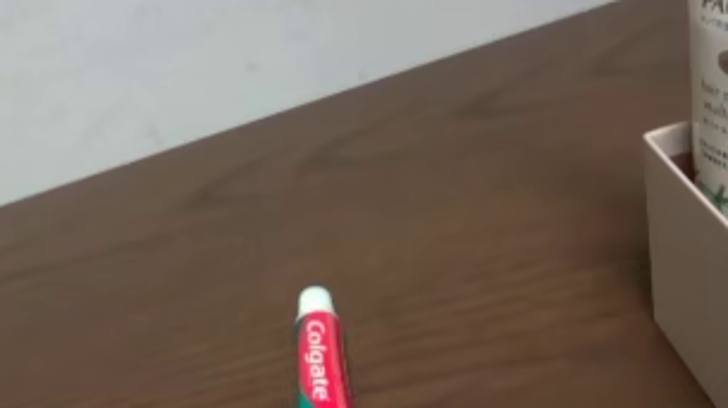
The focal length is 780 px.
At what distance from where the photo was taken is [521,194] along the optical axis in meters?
0.445

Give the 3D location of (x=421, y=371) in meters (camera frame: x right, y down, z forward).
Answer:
(0.024, 0.074, 0.346)

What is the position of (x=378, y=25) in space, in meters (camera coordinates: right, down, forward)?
(0.009, -0.138, 0.605)

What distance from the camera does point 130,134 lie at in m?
0.603

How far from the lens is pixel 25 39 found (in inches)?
21.64

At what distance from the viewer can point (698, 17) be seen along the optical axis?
0.254m

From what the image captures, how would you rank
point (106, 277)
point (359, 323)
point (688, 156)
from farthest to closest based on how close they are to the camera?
point (106, 277), point (359, 323), point (688, 156)

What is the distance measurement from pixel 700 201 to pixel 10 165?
0.514m

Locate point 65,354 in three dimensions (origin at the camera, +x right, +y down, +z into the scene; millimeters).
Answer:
(-167, 84, 417)

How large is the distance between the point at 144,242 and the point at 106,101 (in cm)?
14.5

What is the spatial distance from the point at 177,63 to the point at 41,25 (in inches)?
4.03

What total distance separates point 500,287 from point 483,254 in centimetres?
2.9

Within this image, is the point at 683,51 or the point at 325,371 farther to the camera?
the point at 683,51

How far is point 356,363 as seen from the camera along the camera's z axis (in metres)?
0.360

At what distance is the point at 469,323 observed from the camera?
0.365 metres

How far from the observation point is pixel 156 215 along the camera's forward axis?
527mm

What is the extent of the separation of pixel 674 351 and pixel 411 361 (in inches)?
4.24

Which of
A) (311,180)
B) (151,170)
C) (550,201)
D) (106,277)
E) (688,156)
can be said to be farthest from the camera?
(151,170)

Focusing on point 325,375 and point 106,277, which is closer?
point 325,375

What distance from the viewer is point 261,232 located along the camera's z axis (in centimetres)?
47.6

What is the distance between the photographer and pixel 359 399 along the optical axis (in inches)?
13.41

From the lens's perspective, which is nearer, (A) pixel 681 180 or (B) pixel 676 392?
(A) pixel 681 180

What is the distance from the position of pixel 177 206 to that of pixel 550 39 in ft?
1.015
